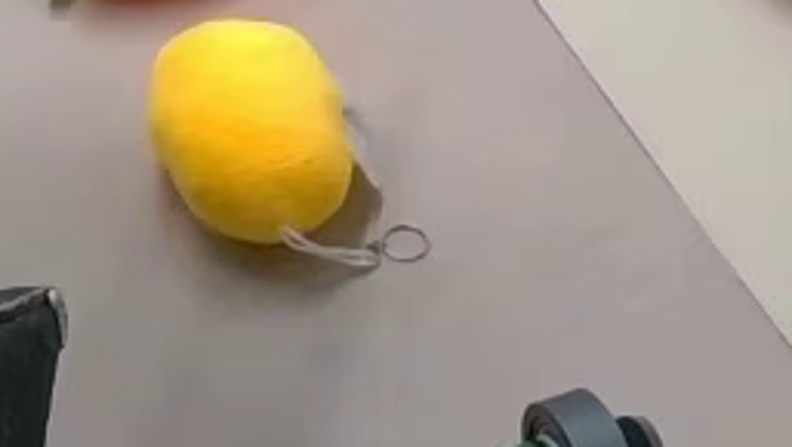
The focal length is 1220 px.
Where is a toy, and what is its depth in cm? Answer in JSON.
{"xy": [248, 115], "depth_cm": 39.5}
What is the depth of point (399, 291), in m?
0.410
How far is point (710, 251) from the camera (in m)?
0.424
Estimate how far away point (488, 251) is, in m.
0.423
